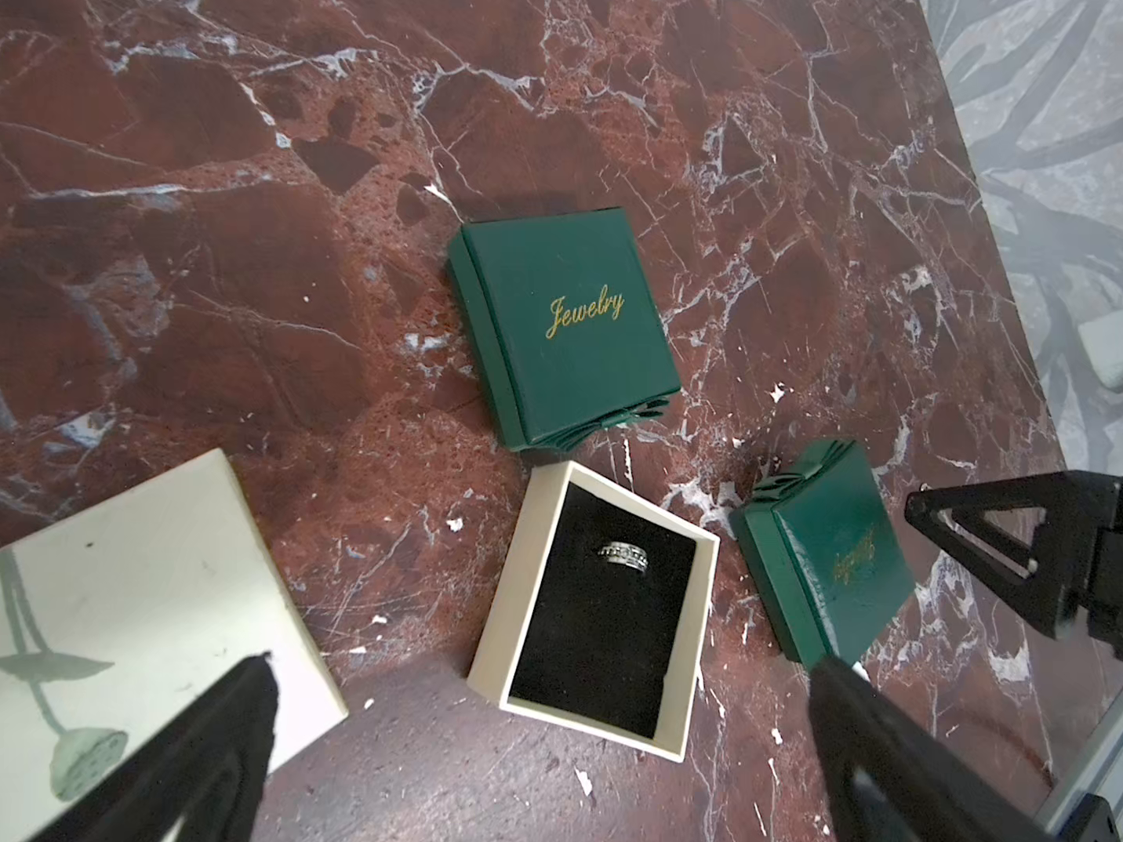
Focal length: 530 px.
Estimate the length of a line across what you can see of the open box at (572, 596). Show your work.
Actual size ≈ 9.2 cm
Endpoints: (501, 575), (704, 636)
Size in the image = √((704 − 501)² + (636 − 575)²) = 212 px
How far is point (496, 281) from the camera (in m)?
0.205
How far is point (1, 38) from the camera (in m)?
0.174
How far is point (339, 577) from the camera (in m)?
0.190
